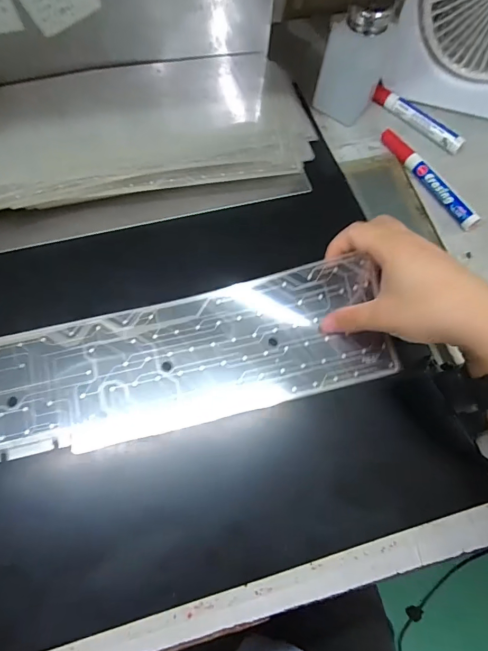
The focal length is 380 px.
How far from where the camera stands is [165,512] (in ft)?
0.897

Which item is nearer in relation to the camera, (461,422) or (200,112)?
(461,422)

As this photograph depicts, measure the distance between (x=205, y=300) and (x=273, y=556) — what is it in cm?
21.3

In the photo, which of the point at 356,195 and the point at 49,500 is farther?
the point at 356,195

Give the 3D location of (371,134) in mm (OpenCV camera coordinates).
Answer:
(145, -216, 459)

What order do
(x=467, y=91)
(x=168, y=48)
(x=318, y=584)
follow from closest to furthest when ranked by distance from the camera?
(x=318, y=584), (x=168, y=48), (x=467, y=91)

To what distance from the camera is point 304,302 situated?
34.5 centimetres

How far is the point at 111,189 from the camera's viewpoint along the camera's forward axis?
1.211ft

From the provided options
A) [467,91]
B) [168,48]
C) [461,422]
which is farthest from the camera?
[467,91]

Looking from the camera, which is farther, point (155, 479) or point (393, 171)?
point (393, 171)

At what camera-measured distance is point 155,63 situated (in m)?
0.424

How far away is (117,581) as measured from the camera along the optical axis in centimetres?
25.3

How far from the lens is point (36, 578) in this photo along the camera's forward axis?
0.826ft

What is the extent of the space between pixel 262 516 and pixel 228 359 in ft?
0.414

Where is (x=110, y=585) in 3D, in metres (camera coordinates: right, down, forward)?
(-0.094, 0.183, 0.252)

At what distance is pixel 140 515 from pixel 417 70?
1.728 ft

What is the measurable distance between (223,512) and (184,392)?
0.319 ft

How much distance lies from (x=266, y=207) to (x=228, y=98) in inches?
5.51

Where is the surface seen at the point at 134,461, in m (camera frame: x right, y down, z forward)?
(-0.085, 0.105, 0.284)

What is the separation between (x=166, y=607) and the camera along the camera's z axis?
0.246 m

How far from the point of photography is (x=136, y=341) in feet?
1.068

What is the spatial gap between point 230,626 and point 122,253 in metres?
0.334

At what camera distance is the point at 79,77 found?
42.8 centimetres
